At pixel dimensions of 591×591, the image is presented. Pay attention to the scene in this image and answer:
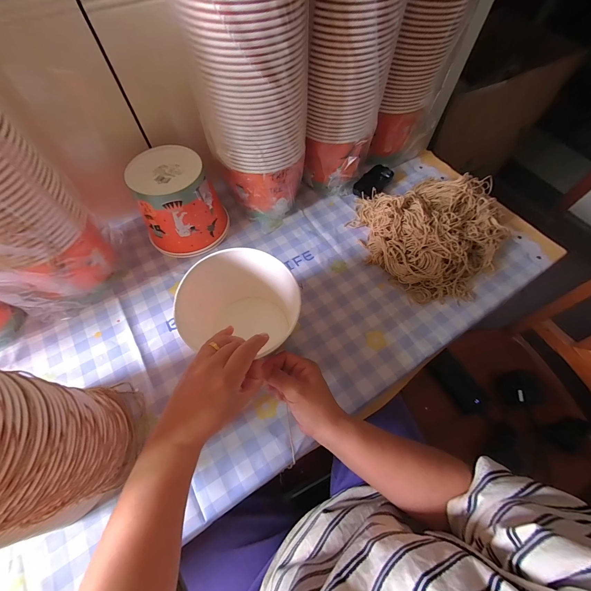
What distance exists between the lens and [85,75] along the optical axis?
715 millimetres

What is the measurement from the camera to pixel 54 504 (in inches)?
11.36

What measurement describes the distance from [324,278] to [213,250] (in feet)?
0.771

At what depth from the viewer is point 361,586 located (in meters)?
0.249

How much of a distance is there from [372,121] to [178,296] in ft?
1.514

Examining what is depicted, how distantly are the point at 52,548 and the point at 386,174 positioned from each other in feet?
2.815

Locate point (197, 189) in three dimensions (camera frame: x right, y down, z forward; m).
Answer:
(-0.170, -0.183, 0.478)

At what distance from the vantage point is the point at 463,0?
442mm

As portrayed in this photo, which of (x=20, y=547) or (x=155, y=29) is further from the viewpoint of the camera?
(x=155, y=29)

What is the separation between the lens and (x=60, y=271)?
415mm

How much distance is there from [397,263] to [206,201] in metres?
0.370

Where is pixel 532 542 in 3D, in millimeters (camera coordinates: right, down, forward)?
(181, 188, 210)

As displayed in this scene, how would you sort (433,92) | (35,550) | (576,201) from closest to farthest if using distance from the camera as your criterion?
(35,550) → (433,92) → (576,201)

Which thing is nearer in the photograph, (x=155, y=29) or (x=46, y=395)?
(x=46, y=395)

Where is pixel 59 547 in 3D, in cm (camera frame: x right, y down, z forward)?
(-29.4, 31.4, 34.4)

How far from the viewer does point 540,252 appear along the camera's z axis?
578 mm

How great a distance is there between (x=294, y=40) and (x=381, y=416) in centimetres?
62.7

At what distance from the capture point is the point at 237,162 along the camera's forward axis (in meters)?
0.471

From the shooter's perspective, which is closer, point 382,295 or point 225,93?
point 225,93

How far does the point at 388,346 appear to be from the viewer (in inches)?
18.78

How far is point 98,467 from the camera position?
340 mm

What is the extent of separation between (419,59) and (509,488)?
0.674 m

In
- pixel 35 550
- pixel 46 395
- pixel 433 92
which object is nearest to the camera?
pixel 46 395
